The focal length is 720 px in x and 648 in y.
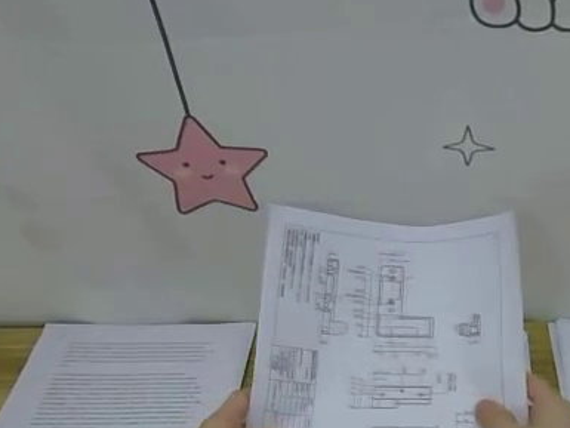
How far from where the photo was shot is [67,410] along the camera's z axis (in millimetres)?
667

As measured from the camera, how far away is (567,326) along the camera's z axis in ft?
2.226

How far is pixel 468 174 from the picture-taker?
24.05 inches

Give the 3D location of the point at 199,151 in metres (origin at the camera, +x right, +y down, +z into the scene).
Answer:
(-0.068, -0.054, 0.620)

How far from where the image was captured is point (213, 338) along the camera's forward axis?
2.465ft

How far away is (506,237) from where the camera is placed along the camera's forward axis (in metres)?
0.562

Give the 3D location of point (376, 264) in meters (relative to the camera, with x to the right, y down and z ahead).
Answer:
(0.074, 0.045, 0.590)

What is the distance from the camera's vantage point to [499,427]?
1.504ft

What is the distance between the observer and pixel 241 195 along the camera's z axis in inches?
25.23

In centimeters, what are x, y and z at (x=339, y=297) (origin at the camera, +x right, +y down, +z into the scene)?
(4.3, 7.3, 57.7)

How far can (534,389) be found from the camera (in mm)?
484

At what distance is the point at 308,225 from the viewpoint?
59.3 cm
